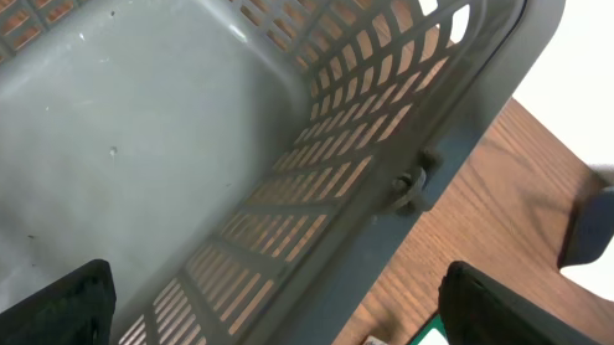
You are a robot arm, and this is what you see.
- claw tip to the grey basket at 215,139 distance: 30cm
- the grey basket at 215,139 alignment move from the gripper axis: 6cm to the left, then 10cm down
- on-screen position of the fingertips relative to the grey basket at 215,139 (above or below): below
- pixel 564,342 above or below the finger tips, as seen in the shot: below
